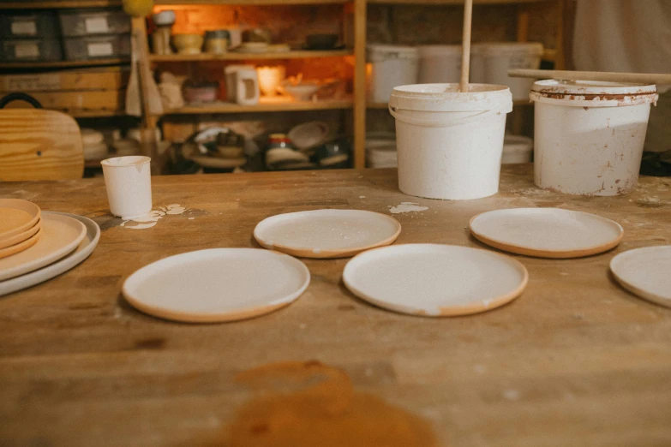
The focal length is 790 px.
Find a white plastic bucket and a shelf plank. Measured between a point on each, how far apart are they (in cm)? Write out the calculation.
White plastic bucket: pixel (590, 135), depth ≈ 147.6 cm
Shelf plank: pixel (250, 56), depth ≈ 270.9 cm
Difference across the image ≈ 86.9 cm
Depth difference = 270.9 - 147.6 = 123.3 cm
Total distance = √(difference across the image² + depth difference²) = √(86.9² + 123.3²) = 150.8 cm
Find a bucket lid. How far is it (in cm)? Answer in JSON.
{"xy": [593, 93], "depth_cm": 144.1}
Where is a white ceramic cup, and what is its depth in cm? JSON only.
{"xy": [128, 185], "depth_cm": 138.2}
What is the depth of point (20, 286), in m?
1.11
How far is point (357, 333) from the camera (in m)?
1.01
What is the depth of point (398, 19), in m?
3.09
